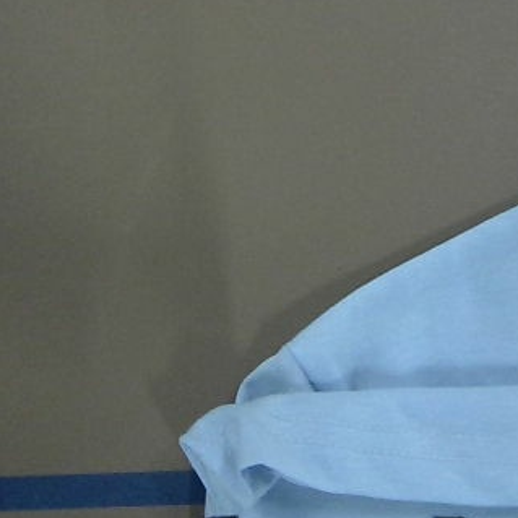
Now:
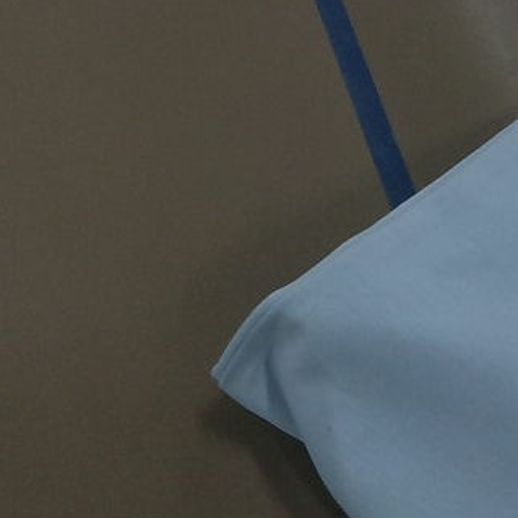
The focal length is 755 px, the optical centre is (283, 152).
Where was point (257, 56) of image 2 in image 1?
out of view
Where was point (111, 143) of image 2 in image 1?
out of view
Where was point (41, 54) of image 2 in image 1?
out of view
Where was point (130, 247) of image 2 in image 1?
out of view
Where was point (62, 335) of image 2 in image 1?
out of view
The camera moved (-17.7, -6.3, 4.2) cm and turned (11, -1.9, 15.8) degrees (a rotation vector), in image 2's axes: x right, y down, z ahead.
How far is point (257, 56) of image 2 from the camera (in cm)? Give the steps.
Same point in image 1: out of view, so can't triangulate
Estimated depth ~ 29.0 cm
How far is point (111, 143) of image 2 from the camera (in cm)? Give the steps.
Same point in image 1: out of view, so can't triangulate
Estimated depth ~ 28.2 cm
